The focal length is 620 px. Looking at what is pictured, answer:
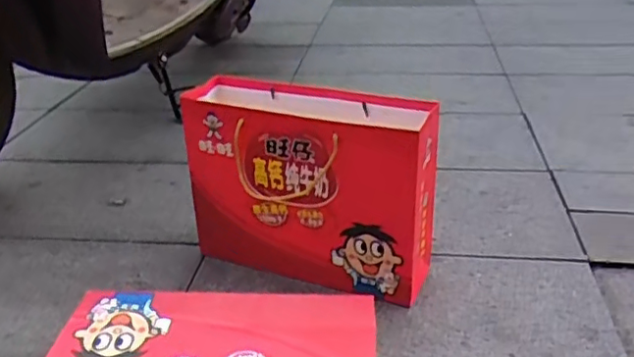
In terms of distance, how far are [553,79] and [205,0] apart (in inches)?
36.87

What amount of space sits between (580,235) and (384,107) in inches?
15.88

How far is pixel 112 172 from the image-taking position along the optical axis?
128.1cm

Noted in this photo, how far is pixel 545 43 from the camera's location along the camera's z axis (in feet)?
6.17

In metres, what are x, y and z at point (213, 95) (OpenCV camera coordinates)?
(-0.156, -0.125, 0.933)

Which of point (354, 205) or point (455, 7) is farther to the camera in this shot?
point (455, 7)

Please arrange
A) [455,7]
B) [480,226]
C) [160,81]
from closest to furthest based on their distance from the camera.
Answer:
[480,226], [160,81], [455,7]

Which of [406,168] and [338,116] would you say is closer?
[406,168]

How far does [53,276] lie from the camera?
3.067ft

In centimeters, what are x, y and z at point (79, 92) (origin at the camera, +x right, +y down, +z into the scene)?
(-57.6, -20.9, 150.9)

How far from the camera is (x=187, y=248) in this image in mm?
994

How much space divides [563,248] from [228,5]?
3.611ft

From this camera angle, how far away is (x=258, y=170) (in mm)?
860

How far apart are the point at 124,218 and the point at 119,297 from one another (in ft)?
1.18

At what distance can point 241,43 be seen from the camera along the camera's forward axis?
187.4 cm

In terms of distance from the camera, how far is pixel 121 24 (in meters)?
1.35

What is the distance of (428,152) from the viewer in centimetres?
80.2

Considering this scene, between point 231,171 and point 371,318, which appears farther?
point 231,171

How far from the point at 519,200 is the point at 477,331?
35.7 cm

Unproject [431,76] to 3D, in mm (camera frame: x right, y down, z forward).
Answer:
(308, -274, 1675)

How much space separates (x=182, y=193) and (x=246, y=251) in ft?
0.87

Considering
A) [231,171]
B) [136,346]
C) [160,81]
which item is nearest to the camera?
[136,346]

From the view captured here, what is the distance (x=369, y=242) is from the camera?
0.85 metres
